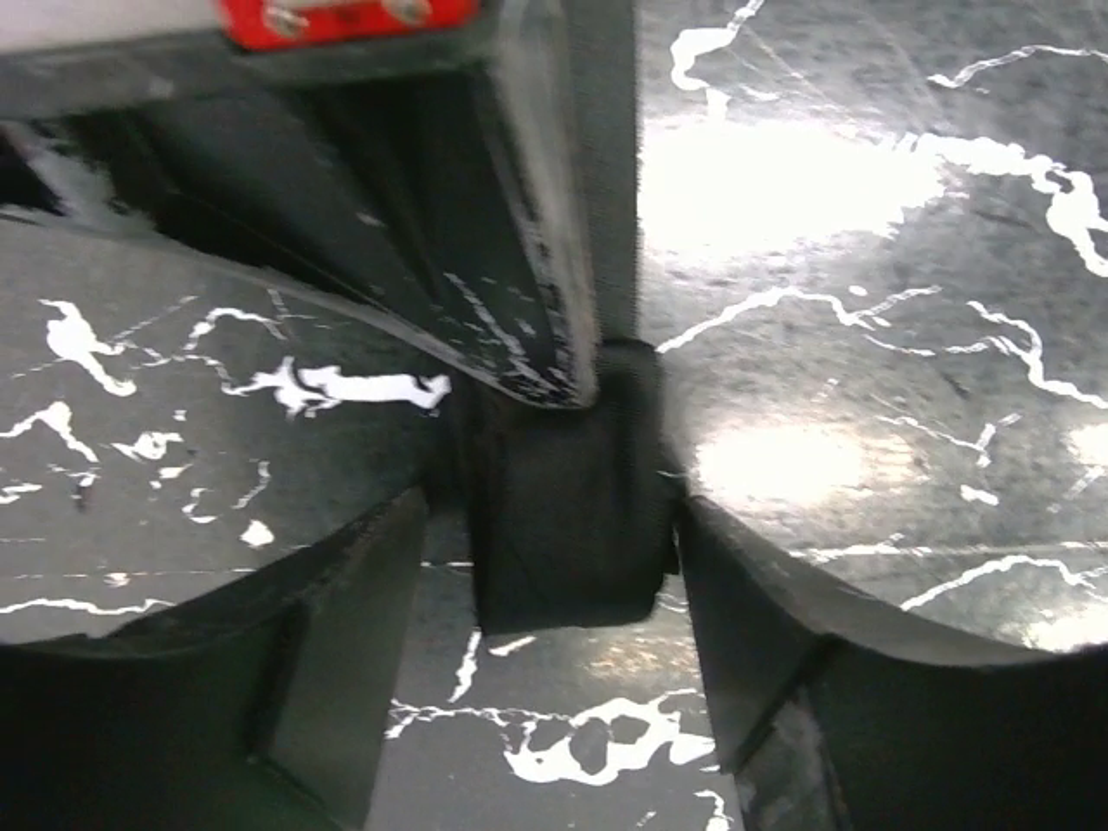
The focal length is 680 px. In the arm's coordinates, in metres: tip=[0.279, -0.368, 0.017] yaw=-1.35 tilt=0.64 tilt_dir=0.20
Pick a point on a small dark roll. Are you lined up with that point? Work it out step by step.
Small dark roll: at (563, 502)
Spot straight below the gripper: (547, 509)
Gap right in the image ~ 0.004 m
Gap up in the image ~ 0.004 m
Image right, in the arm's axes = (cos(yaw), sin(yaw)) = (cos(-1.35), sin(-1.35)) = (0.219, -0.976)
Image up, in the arm's axes = (-sin(yaw), cos(yaw)) = (0.976, 0.219)
Move = gap right * image right + gap up * image up = 0.004 * (0.219, -0.976) + 0.004 * (0.976, 0.219) = (0.005, -0.003) m
Target = tip + move = (0.279, -0.368) + (0.005, -0.003) = (0.284, -0.371) m
Distance to move = sqrt(0.005**2 + (-0.003)**2) = 0.006 m
Lined up (within 0.02 m)? 0.006 < 0.02, so yes
